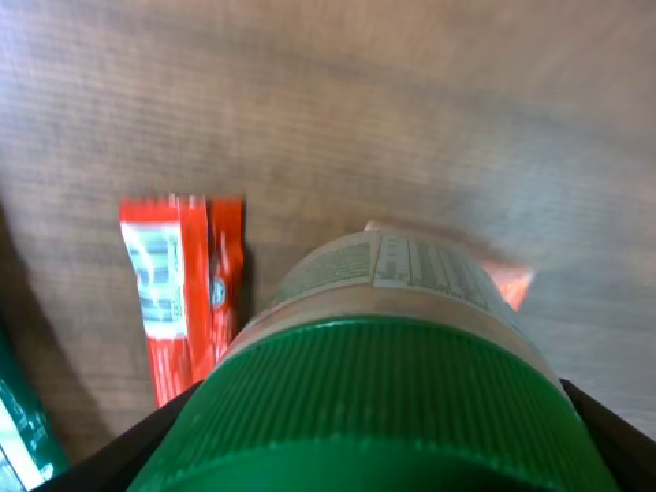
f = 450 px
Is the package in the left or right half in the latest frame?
left
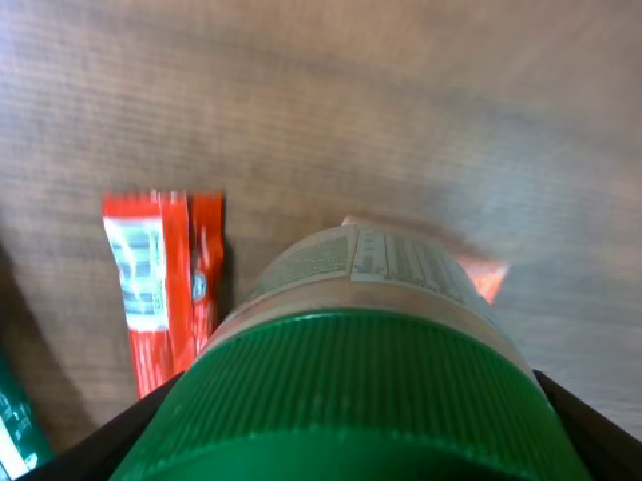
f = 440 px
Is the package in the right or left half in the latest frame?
left
